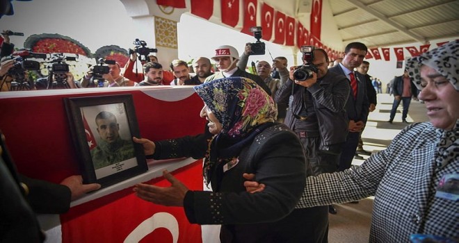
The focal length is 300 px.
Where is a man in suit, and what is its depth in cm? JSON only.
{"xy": [353, 99], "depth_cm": 289.7}
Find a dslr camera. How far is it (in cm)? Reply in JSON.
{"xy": [307, 66], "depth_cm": 228.1}
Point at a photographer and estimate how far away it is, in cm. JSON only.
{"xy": [318, 111], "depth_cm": 235.6}
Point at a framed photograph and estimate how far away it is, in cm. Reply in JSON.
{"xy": [106, 137], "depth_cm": 129.8}
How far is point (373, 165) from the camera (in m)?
1.401
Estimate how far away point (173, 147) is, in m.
1.560
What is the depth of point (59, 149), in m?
1.196
